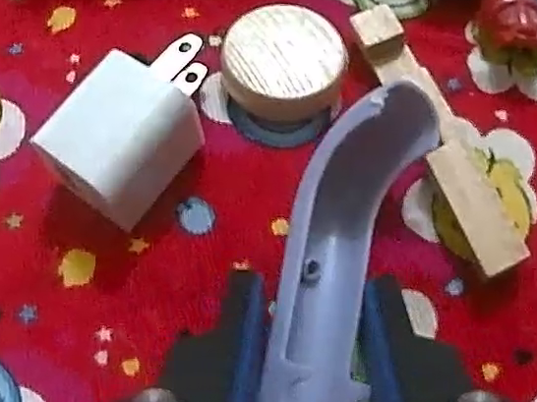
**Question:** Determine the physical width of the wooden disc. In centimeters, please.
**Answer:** approximately 3.0 cm

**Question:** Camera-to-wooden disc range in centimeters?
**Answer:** approximately 14.6 cm

